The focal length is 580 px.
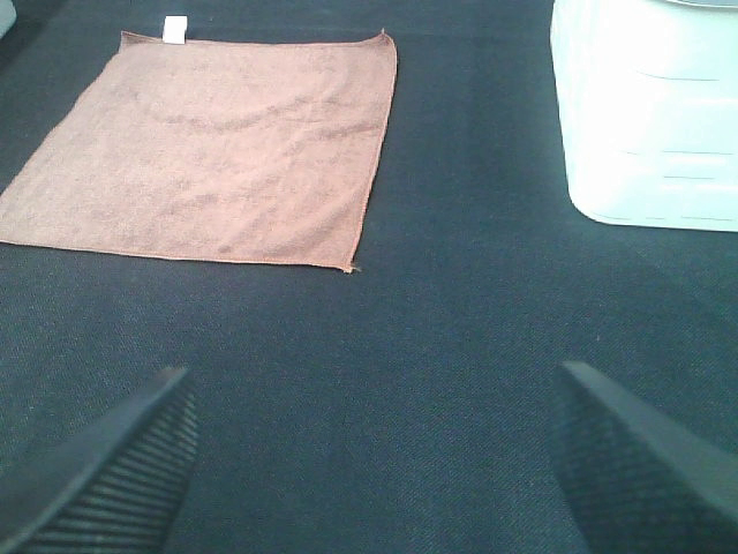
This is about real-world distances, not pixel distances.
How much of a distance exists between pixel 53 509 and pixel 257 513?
0.301 metres

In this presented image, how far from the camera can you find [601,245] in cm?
46.0

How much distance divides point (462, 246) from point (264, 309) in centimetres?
16.5

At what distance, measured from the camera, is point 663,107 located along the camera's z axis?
0.372m

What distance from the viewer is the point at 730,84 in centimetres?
35.1

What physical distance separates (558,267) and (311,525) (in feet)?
0.847

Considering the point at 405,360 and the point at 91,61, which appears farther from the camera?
the point at 91,61

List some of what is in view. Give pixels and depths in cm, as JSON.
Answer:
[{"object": "white bin", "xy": [646, 128], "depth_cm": 38.8}]

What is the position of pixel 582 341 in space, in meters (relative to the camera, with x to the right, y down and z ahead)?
(0.150, 0.059, 0.406)

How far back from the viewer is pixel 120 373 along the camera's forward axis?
40.7cm

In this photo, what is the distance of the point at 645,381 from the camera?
1.264ft

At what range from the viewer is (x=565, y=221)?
47.8 centimetres

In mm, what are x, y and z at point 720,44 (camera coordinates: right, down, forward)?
(200, -121, 332)

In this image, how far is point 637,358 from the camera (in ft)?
1.299

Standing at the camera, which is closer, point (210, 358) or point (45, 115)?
point (210, 358)

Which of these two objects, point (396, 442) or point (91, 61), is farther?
point (91, 61)

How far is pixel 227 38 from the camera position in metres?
0.681

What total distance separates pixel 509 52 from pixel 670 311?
0.345 metres
